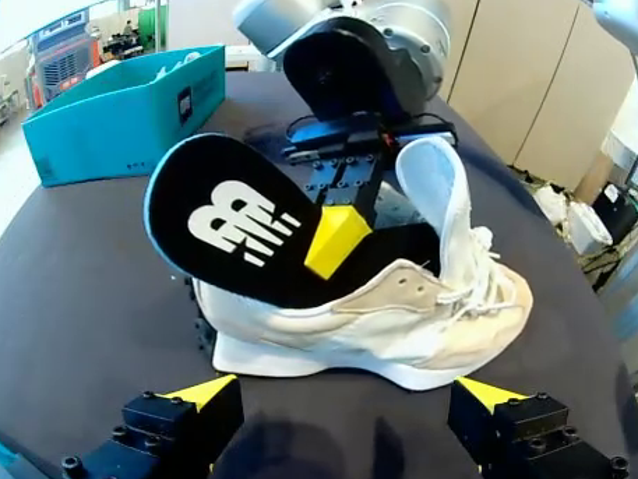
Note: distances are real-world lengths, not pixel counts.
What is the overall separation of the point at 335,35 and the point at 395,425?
0.26m

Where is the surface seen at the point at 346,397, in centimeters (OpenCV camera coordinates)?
(1.9, 11.8, 19.9)

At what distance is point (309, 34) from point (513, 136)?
255.7cm

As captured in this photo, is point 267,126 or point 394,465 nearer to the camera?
point 394,465

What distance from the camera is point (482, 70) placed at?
5.468ft

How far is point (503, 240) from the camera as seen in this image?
1.157ft

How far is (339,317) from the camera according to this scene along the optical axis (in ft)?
0.55

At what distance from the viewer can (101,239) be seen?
0.29 m

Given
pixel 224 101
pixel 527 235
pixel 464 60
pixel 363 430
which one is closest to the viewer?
pixel 363 430

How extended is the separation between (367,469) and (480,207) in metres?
0.39

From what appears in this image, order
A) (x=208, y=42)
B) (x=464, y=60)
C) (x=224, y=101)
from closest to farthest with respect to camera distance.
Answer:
1. (x=224, y=101)
2. (x=464, y=60)
3. (x=208, y=42)

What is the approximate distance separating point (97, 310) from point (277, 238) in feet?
0.75

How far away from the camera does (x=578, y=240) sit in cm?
158.6

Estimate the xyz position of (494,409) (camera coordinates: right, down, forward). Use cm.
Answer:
(4.6, 4.5, 5.8)

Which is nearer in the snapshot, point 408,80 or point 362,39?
point 362,39

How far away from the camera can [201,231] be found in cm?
11.1

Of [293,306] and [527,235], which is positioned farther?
[527,235]

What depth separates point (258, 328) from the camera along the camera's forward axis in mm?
175

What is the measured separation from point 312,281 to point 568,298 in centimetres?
36.7

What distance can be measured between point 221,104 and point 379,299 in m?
0.62

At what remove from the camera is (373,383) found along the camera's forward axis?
0.21m

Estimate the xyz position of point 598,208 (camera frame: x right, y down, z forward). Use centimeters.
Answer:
(240.9, -35.7, 170.7)

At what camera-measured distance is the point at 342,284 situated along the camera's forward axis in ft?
0.58
